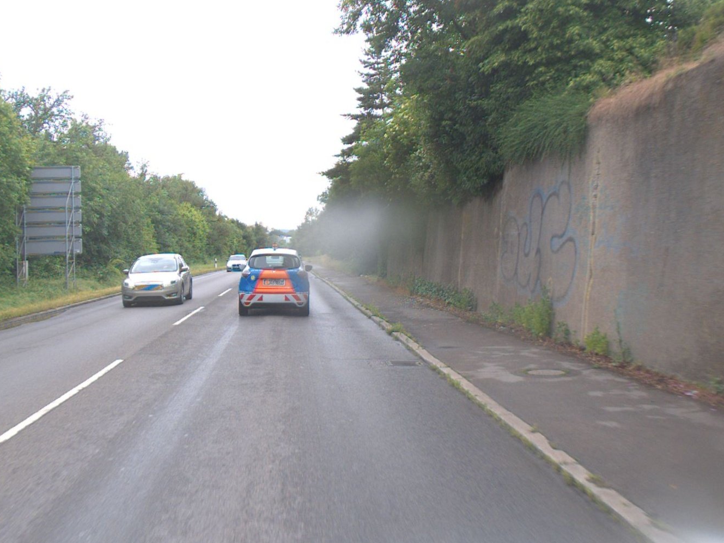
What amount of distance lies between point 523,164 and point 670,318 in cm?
640

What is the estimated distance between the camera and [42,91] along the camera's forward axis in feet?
165

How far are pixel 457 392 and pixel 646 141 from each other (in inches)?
152

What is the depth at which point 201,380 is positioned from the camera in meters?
10.1

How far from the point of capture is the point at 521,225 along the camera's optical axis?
1644 cm

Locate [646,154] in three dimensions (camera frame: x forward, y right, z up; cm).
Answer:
(1093, 346, 136)

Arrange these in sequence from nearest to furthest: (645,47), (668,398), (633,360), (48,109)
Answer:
(668,398)
(633,360)
(645,47)
(48,109)

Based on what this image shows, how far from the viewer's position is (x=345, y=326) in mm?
17748

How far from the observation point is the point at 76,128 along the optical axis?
45.7 metres

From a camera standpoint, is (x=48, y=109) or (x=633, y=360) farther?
(x=48, y=109)

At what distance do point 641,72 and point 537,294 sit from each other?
12.5 feet

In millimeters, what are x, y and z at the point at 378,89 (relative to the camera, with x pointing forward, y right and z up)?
(49000, 931, 9713)

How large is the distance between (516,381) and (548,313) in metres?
4.16

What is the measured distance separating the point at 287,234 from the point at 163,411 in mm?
11824

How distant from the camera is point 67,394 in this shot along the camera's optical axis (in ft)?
29.9

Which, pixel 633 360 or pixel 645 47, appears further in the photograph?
pixel 645 47

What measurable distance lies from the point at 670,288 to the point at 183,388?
549 centimetres

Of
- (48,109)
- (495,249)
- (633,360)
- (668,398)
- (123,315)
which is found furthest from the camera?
(48,109)

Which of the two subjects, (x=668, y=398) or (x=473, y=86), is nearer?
(x=668, y=398)

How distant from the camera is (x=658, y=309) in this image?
10.3 m

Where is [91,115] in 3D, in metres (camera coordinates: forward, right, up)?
(52.09, -16.35, 9.00)

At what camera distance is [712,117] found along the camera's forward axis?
366 inches

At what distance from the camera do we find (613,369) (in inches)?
424
